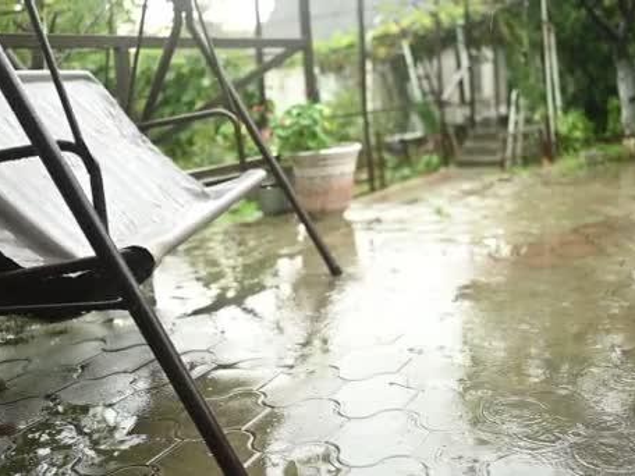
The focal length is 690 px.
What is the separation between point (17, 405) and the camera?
6.63ft

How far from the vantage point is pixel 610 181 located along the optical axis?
5.64 meters

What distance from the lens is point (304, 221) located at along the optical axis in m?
3.16

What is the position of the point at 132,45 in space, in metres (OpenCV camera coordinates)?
(-0.92, -0.96, 3.47)

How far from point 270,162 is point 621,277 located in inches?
62.4

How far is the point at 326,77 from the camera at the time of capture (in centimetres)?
1000

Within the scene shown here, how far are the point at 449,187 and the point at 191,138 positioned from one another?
2255mm

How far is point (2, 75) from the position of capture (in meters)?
1.30

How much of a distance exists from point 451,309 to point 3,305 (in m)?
1.59

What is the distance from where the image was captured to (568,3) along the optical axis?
7.91m

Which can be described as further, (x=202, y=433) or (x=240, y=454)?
(x=240, y=454)

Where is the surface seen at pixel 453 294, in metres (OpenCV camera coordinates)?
(0.55, 0.23, 2.79)

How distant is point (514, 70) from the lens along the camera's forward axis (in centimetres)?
774

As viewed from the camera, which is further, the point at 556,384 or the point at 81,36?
the point at 81,36

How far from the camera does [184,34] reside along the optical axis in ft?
13.9

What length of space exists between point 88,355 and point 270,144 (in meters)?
2.76

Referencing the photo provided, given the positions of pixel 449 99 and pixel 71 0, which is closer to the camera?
pixel 71 0

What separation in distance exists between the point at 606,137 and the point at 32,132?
25.9 ft

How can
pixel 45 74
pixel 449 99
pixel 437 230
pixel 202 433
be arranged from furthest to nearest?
1. pixel 449 99
2. pixel 437 230
3. pixel 45 74
4. pixel 202 433

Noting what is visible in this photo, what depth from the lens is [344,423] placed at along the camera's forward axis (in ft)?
5.68

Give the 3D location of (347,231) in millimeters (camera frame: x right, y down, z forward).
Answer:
(186, -39, 4294)

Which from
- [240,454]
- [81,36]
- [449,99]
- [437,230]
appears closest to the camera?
[240,454]

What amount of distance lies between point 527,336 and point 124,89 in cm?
239
